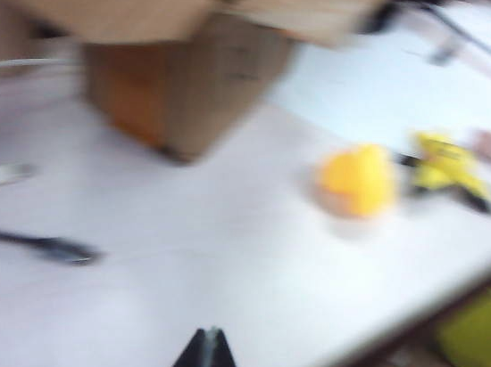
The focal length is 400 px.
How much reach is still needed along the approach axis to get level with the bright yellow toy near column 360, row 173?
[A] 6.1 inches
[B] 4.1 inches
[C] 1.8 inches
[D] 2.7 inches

[A] 6.1 inches

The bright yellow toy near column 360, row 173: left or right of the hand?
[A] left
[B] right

[B] right

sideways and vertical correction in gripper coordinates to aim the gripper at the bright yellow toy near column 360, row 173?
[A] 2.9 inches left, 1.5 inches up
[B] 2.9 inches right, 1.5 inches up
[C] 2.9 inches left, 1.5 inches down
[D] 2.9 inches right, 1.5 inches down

[D] 2.9 inches right, 1.5 inches down

